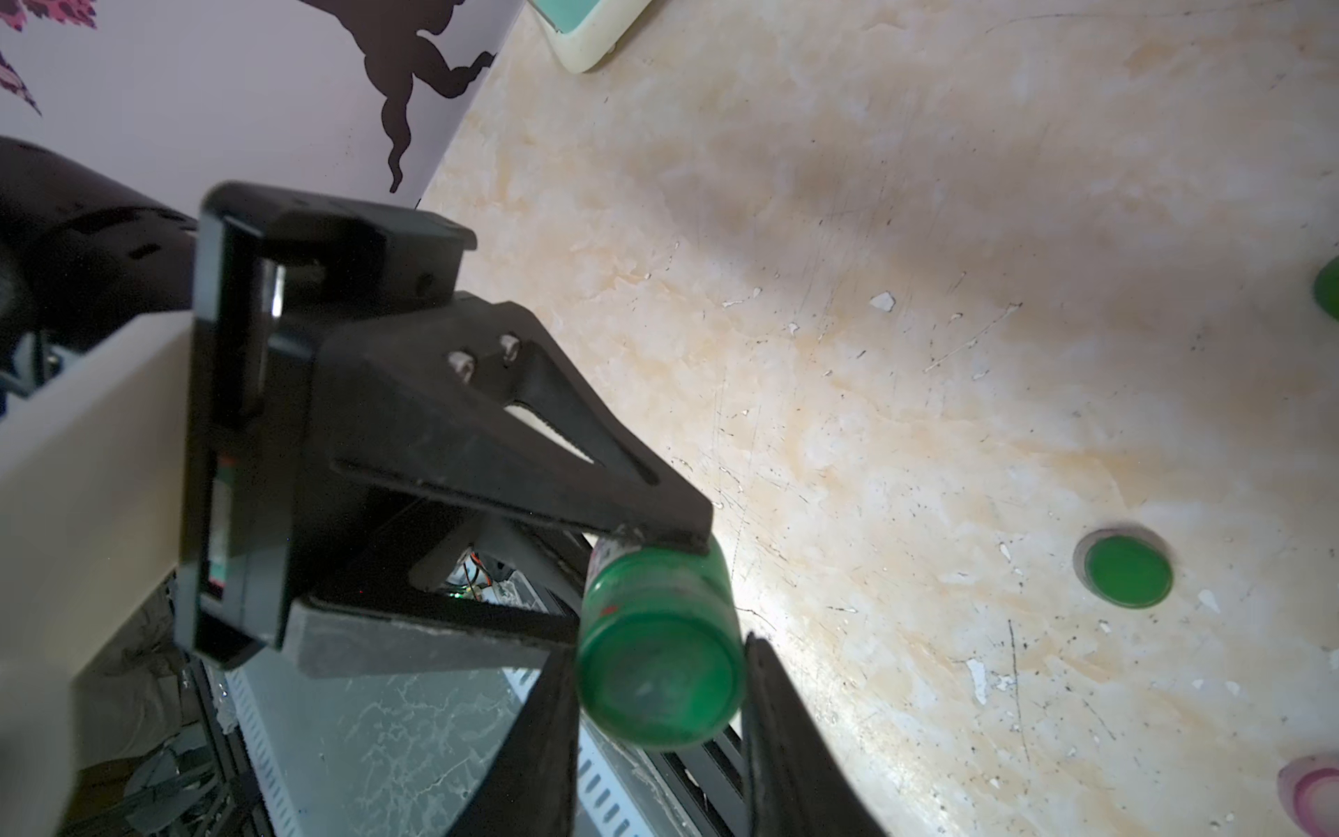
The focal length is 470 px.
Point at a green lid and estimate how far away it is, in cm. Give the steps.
Position in the image: (1127, 570)
Endpoints: (1115, 603), (1141, 540)
Size in pixels = sqrt((1141 - 1115)**2 + (603 - 540)**2) = 68 px
Actual size ~ 3.1 cm
Depth = focal length * actual size / size in pixels = 470 * 3.1 / 68 = 21.4 cm
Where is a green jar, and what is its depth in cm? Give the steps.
Position in the image: (657, 643)
Endpoints: (577, 644), (741, 643)
Size in pixels = sqrt((741 - 577)**2 + (644 - 643)**2) = 164 px
Actual size ~ 3.0 cm
Depth = focal length * actual size / size in pixels = 470 * 3.0 / 164 = 8.6 cm
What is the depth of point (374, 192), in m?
0.55
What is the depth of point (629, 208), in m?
0.39
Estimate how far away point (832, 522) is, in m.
0.29
